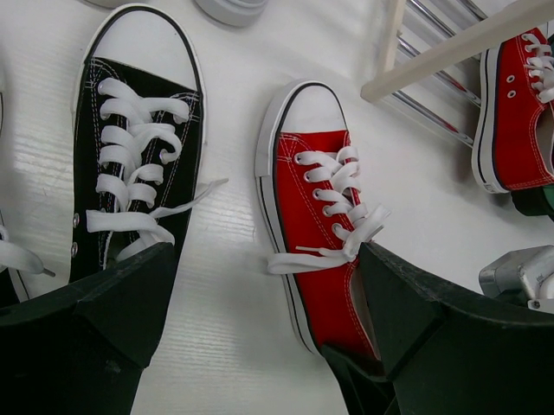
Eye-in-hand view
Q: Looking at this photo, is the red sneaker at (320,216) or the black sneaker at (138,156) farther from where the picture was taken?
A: Looks like the red sneaker.
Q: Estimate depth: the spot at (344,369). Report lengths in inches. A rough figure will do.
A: Its depth is about 10 in.
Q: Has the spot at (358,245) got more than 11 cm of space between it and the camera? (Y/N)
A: Y
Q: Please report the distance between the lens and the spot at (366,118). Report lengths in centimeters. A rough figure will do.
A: Somewhere near 36 cm.
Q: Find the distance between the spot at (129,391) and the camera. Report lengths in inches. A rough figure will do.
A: Around 4 in.
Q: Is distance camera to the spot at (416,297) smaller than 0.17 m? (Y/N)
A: Y
